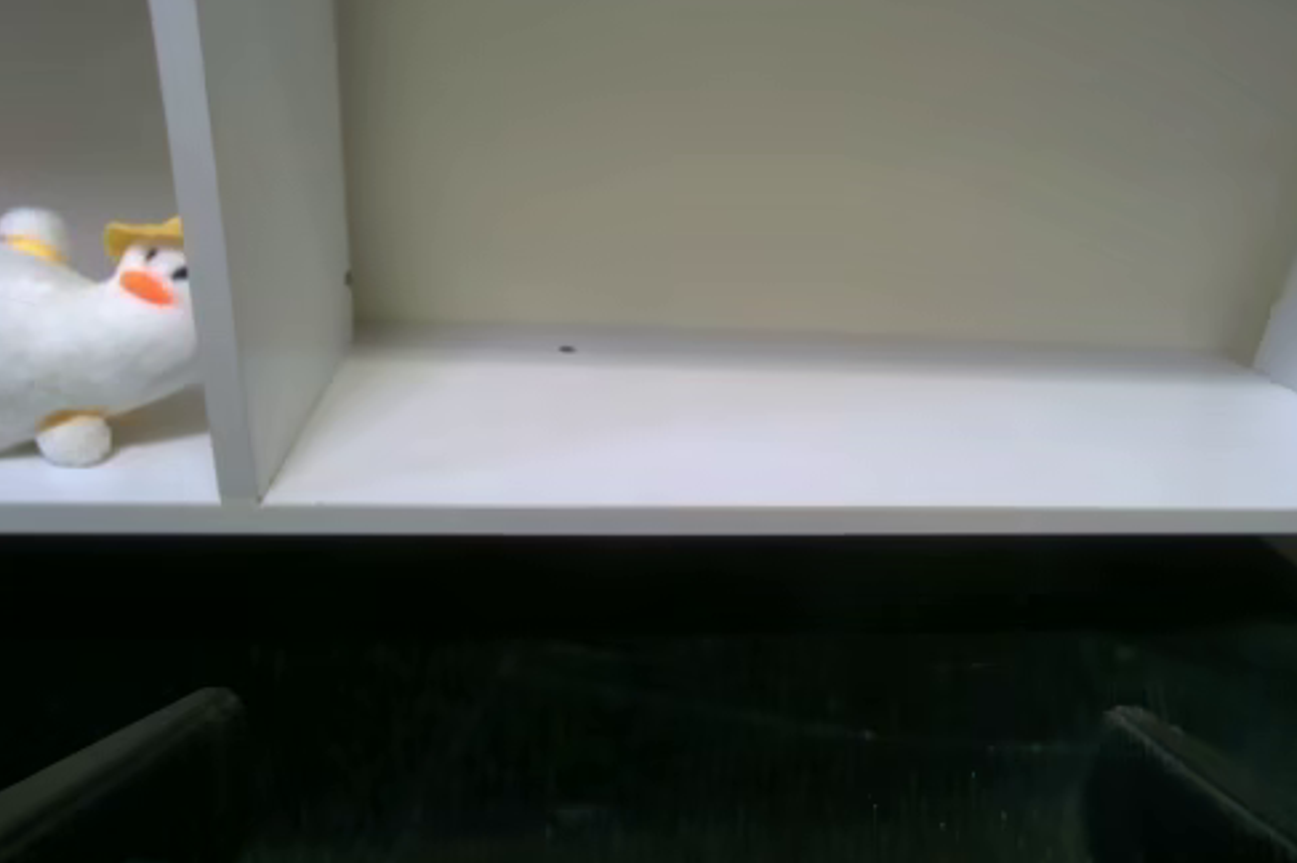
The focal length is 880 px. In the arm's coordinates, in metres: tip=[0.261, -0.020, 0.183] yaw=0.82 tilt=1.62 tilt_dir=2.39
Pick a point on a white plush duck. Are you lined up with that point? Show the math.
White plush duck: at (9, 347)
Where the gripper would land, going straight down: below the picture
Gap right in the picture ≈ -0.225 m
Gap up in the picture ≈ 0.197 m
Picture right, in the arm's axes = (cos(yaw), sin(yaw)) = (cos(0.82), sin(0.82)) = (0.682, 0.731)
Picture up, in the arm's axes = (-sin(yaw), cos(yaw)) = (-0.731, 0.682)
Move = gap right * picture right + gap up * picture up = -0.225 * (0.682, 0.731) + 0.197 * (-0.731, 0.682) = (-0.297, -0.030) m
Target = tip + move = (0.261, -0.020) + (-0.297, -0.030) = (-0.036, -0.050) m
Length of the move = sqrt((-0.297)^2 + (-0.030)^2) = 0.299 m
Lined up (within 0.02 m)? 0.299 >= 0.02, so no
